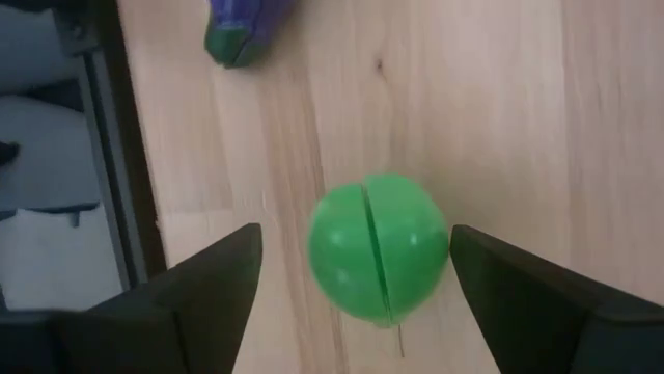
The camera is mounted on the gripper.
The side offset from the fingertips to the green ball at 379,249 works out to 0.5 centimeters to the right.
